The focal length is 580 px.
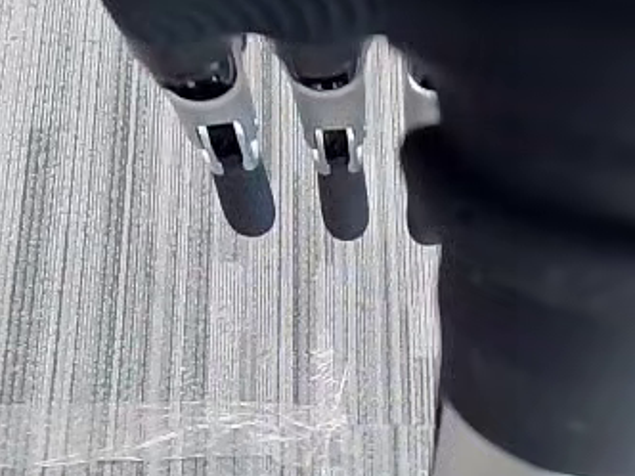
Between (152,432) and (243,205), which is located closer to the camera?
(243,205)

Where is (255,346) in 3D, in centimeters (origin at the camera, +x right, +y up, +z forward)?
(-6.3, -11.4, 60.9)

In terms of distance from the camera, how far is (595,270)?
4.6cm

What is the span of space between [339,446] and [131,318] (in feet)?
0.80

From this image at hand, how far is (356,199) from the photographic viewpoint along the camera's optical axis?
18.9 cm

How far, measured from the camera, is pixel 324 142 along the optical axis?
15.9cm

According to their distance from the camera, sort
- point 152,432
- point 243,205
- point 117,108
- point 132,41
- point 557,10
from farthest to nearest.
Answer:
1. point 117,108
2. point 152,432
3. point 243,205
4. point 132,41
5. point 557,10

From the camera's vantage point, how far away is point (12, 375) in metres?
0.56

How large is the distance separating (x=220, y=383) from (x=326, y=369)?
0.11m

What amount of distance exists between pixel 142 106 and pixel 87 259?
17.9 cm

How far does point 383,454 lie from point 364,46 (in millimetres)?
548

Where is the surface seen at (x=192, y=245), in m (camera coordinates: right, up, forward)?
(-0.127, -0.011, 0.640)

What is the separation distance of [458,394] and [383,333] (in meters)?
0.59

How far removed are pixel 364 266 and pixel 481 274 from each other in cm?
61.8

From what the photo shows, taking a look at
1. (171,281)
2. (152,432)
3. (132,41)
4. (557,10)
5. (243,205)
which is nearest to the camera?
(557,10)

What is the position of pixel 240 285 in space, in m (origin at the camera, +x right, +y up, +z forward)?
(-0.079, -0.052, 0.632)

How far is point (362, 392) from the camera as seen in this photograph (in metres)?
0.61

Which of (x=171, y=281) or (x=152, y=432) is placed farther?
(x=171, y=281)

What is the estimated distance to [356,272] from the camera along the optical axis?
664mm

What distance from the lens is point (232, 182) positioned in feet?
0.60

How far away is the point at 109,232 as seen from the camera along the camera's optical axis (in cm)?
63.0

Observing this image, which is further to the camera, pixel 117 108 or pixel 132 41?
pixel 117 108

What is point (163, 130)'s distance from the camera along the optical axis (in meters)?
0.68
